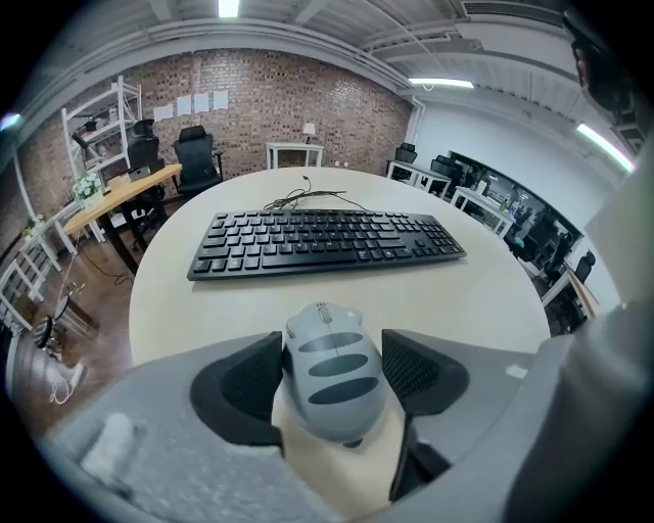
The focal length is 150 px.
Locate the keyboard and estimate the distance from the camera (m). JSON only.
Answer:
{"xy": [325, 240], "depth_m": 0.197}

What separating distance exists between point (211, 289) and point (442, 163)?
4.343 m

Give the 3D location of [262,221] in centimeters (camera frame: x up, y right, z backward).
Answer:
(5.1, -9.7, -20.6)

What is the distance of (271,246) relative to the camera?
172 millimetres

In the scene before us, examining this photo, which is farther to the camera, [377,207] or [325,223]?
[377,207]

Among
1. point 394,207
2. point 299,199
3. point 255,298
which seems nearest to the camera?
point 255,298

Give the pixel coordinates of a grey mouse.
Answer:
(329, 371)

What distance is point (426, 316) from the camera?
0.148 m

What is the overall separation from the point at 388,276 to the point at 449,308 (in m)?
0.089

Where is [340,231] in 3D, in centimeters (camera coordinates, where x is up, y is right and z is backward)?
(3.6, 1.5, -21.6)

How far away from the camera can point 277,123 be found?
201.5cm

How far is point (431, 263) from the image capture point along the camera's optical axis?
8.69 inches

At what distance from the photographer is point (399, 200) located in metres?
0.455

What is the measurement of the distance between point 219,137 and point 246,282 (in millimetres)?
2915

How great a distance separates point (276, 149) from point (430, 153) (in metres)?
3.767

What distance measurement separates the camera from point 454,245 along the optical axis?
24.2 cm

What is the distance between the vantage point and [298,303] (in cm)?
14.5

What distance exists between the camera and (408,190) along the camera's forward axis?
60.4cm

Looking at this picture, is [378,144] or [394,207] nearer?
[394,207]
